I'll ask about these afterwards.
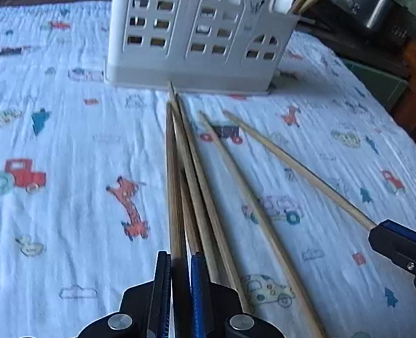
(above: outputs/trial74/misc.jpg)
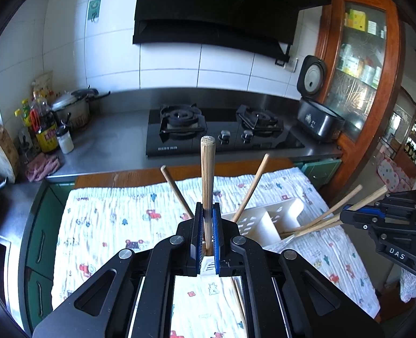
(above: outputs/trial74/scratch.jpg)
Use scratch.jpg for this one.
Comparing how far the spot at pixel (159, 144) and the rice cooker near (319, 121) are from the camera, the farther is the rice cooker near (319, 121).
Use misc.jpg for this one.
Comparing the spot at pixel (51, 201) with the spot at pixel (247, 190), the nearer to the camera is the spot at pixel (51, 201).
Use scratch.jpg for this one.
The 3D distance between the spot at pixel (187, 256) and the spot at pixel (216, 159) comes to 20.6 inches.
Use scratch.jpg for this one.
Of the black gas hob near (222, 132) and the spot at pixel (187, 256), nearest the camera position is the spot at pixel (187, 256).
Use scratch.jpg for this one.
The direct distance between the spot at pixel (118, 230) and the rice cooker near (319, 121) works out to 40.6 inches.
